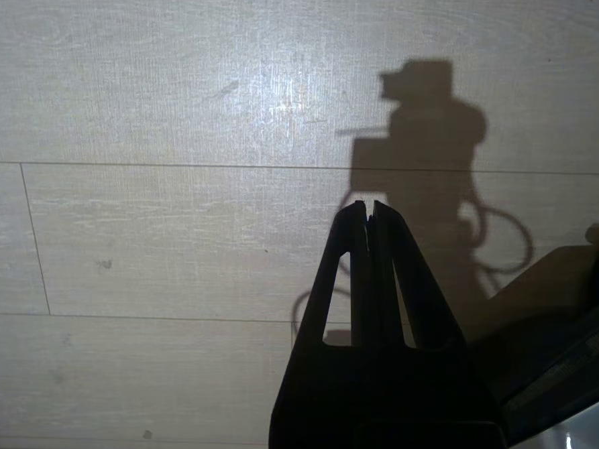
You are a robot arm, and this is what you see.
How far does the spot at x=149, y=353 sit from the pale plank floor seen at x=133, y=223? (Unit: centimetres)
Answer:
Looks like 17.9 cm.
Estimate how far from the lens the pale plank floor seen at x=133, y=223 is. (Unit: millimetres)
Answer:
Estimated at 533 mm.
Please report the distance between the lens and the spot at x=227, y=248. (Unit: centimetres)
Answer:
Around 53.3 cm.
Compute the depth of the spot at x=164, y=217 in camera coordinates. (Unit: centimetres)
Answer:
Close to 52.8 cm.
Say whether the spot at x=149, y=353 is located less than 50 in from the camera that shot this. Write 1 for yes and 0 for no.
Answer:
1
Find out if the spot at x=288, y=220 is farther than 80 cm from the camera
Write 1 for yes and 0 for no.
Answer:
0
